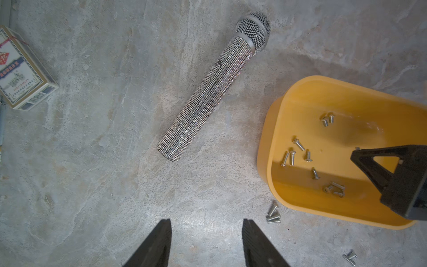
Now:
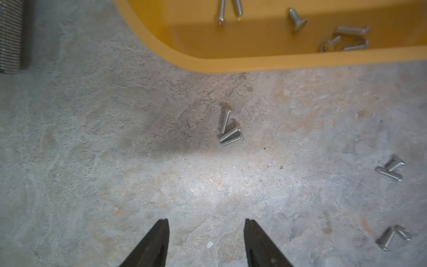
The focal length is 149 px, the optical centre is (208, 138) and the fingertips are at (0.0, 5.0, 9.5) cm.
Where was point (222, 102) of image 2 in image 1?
[273, 199]
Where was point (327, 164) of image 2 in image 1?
[319, 246]
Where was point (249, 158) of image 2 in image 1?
[279, 233]
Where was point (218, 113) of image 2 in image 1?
[269, 204]
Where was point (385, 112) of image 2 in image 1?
[349, 225]
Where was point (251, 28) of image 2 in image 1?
[295, 170]
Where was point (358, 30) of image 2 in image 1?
[340, 186]
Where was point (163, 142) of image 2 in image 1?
[235, 212]
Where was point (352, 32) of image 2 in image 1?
[338, 186]
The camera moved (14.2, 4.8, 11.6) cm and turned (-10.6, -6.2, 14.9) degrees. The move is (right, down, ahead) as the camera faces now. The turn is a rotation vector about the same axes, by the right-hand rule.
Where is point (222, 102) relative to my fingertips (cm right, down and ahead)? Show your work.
Match in image 1: (273, 199)
Lens distortion: small
Corrected for the turn = (273, 199) rotated by (10.6, 6.2, -14.9) degrees = (300, 151)
Shift in x = 300 − 222 = 78 px
Pixels from centre = 300 − 208 = 92 px
Depth = (focal length × move right − pixels from centre × move ahead) / shift = (149 × 14.2 − 92 × 11.6) / 78 = (2115.8 − 1067.2) / 78 = 1048.6 / 78 = 13.4 cm
Right of the camera ≈ 1.3 cm
Down from the camera ≈ -3.1 cm
Offset = (right, down, depth) − fingertips = (1.3, -3.1, 13.4) − (0.0, 5.0, 9.5) = (1.3, -8.1, 3.9) cm
Would the fingertips close on that exact spot? no
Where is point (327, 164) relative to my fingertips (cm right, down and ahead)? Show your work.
Match in image 1: (319, 246)
Lens distortion: small
Corrected for the turn = (319, 246) rotated by (10.6, 6.2, -14.9) degrees = (355, 184)
Shift in x = 355 − 327 = 28 px
Pixels from centre = 355 − 208 = 147 px
Depth = (focal length × move right − pixels from centre × move ahead) / shift = (149 × 14.2 − 147 × 11.6) / 28 = (2115.8 − 1705.2) / 28 = 410.6 / 28 = 14.7 cm
Right of the camera ≈ 11.8 cm
Down from the camera ≈ 2.4 cm
Offset = (right, down, depth) − fingertips = (11.8, 2.4, 14.7) − (0.0, 5.0, 9.5) = (11.8, -2.6, 5.2) cm
Would the fingertips close on that exact spot? no
